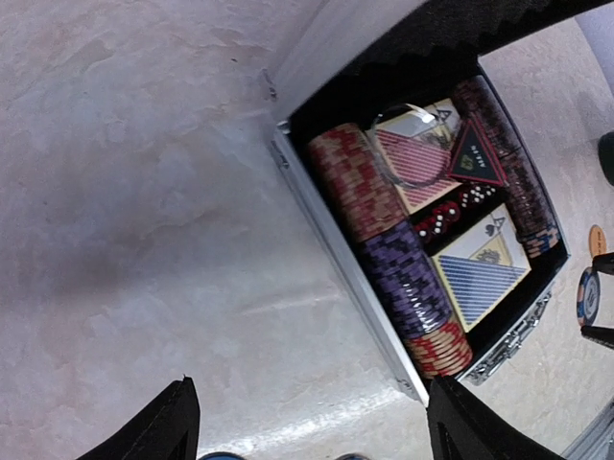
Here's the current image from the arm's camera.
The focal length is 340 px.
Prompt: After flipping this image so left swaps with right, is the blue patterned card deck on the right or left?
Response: Left.

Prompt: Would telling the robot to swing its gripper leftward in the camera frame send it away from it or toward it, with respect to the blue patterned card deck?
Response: Away from it.

